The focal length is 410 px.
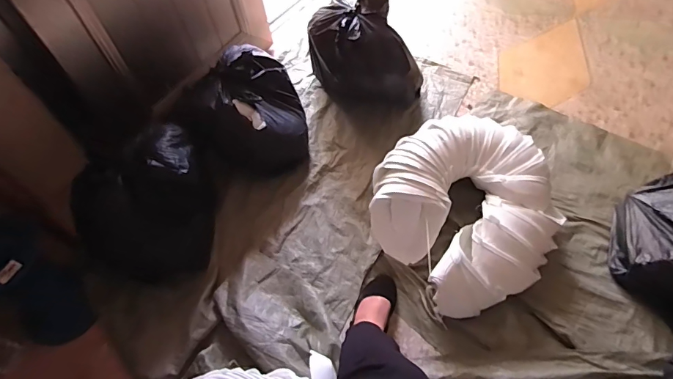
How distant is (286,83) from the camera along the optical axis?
4.389ft

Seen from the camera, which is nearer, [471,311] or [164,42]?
[471,311]

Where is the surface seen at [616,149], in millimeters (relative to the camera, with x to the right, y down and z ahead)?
(887, -128, 1302)

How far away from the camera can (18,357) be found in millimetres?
971

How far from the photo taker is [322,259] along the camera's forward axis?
1.12m

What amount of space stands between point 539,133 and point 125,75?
132.6 centimetres

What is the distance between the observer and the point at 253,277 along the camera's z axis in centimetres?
106.3

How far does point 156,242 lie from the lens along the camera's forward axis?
110.2 centimetres

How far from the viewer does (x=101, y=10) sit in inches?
43.25

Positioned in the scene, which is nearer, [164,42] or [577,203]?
[577,203]

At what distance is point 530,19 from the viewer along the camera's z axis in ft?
5.68

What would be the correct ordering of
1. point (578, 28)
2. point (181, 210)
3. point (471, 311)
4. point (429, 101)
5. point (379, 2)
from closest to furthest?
1. point (471, 311)
2. point (181, 210)
3. point (379, 2)
4. point (429, 101)
5. point (578, 28)

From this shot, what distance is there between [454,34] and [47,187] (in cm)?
153.1

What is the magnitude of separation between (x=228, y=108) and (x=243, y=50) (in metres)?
0.21

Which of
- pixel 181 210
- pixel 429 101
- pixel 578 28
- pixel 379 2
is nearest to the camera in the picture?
pixel 181 210

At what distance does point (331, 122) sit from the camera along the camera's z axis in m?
1.42

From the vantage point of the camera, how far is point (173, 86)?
1384 mm

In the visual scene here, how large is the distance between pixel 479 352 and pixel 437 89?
0.93 meters

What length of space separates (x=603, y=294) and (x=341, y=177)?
762 millimetres

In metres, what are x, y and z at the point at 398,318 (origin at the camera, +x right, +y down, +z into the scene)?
(0.153, 0.319, 1.017)

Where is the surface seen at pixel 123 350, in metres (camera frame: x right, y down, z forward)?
(-0.527, 0.397, 1.007)

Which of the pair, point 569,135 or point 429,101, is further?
point 429,101

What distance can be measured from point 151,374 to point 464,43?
1.56 metres
